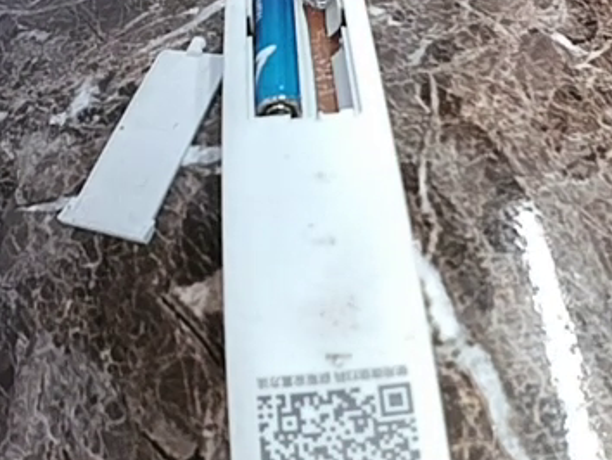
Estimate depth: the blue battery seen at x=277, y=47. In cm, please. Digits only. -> 12.9
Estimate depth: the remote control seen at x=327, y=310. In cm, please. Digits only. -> 9.8
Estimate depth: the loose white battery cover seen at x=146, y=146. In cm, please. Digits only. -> 15.1
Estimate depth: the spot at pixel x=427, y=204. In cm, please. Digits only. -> 13.3
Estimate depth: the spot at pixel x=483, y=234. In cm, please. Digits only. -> 12.7
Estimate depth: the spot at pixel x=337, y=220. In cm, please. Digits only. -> 10.6
